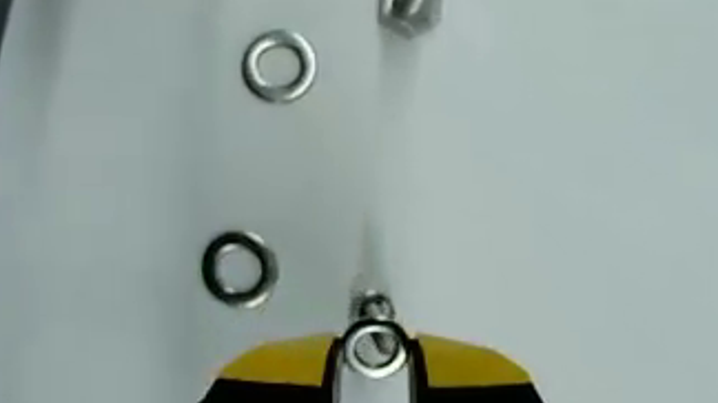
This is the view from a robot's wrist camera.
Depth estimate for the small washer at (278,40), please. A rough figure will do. about 9 inches
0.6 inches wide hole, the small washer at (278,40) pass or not no
